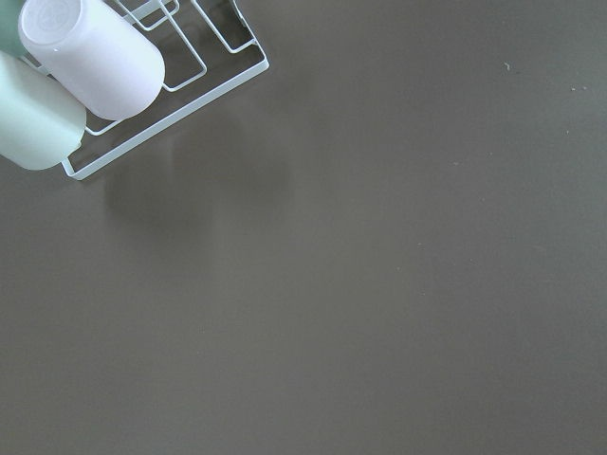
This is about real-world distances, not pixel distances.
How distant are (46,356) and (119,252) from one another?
117 mm

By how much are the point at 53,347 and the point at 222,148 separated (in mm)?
246

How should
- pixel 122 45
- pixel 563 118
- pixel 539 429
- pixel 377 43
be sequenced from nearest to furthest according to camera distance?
1. pixel 122 45
2. pixel 539 429
3. pixel 563 118
4. pixel 377 43

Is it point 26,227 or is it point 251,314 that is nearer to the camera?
point 251,314

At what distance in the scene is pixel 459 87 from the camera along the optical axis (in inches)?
16.07

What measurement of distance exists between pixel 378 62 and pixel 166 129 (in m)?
0.22

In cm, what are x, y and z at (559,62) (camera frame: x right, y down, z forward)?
(23.2, -15.3, 40.0)

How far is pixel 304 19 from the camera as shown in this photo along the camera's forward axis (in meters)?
0.44

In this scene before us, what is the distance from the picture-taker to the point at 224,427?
38.1cm

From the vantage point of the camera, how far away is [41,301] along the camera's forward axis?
16.68 inches

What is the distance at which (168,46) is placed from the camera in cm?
45.3

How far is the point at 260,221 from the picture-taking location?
1.345 ft

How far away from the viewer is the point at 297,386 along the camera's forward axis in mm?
380

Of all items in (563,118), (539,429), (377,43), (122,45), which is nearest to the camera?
(122,45)

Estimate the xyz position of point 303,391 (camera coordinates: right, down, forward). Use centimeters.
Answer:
(0.0, 13.9, 37.8)

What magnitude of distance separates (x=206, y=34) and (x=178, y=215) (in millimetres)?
189

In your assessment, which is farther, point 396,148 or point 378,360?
point 396,148

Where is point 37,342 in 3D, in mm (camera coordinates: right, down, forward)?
(-253, 107, 417)

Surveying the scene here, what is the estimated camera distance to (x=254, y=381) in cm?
38.5

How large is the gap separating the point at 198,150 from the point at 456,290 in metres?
0.27

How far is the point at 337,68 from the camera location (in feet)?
1.40

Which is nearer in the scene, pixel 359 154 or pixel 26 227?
pixel 359 154

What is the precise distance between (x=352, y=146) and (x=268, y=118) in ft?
0.28
